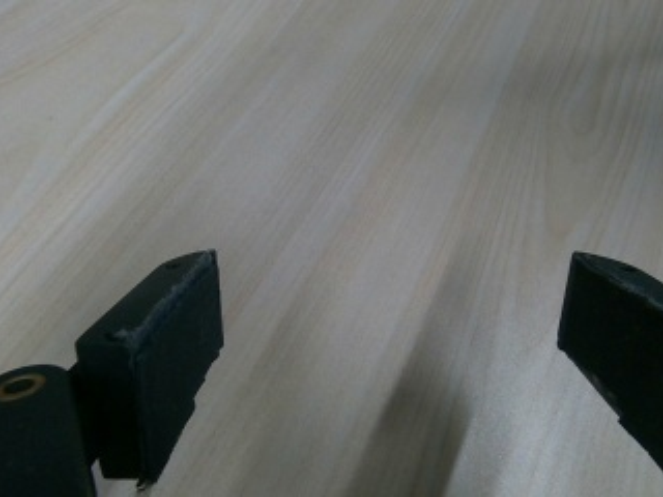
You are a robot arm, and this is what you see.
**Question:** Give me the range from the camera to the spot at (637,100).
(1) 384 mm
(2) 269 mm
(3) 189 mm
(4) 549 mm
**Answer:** 3

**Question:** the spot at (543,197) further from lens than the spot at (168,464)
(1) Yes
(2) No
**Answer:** 1

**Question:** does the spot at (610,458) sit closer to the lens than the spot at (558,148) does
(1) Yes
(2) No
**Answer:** 1

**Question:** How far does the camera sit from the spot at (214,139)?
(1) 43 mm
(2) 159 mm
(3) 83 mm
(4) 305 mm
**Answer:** 2

